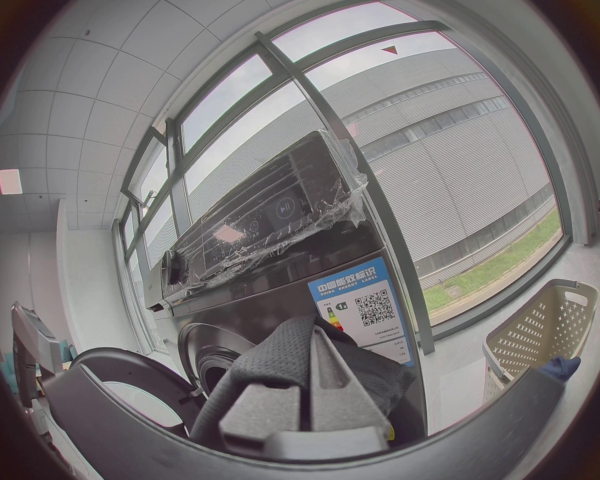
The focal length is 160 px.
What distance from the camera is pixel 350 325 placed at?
126mm

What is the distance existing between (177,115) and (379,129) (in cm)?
234.2

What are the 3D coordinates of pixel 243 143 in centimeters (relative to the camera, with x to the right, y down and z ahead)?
(-43.0, -73.8, 110.1)

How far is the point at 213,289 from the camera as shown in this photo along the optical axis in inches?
7.40

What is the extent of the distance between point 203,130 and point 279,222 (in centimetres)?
184.6

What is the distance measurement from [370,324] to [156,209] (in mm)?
2489

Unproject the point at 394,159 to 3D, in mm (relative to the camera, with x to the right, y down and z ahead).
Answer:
(494, -425, 730)

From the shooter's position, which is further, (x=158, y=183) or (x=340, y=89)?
(x=158, y=183)

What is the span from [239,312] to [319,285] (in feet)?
0.351

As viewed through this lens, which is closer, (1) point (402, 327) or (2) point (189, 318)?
(1) point (402, 327)

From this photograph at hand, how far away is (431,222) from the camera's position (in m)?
0.694

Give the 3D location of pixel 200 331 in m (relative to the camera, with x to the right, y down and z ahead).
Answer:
(-0.173, 0.159, 0.234)

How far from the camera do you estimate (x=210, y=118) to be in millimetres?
1257

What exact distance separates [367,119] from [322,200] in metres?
0.978

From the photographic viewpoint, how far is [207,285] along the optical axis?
0.616 ft

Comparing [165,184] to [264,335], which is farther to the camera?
[165,184]

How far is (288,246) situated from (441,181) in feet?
3.132

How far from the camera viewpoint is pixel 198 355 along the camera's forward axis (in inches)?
10.20

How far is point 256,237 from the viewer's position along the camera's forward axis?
5.82 inches

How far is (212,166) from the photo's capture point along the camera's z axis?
1.240m

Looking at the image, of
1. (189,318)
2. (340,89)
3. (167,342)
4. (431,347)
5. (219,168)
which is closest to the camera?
(189,318)

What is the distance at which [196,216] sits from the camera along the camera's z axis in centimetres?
134.1

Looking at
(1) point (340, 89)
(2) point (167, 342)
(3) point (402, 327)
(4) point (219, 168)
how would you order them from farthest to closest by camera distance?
(4) point (219, 168) > (1) point (340, 89) > (2) point (167, 342) > (3) point (402, 327)
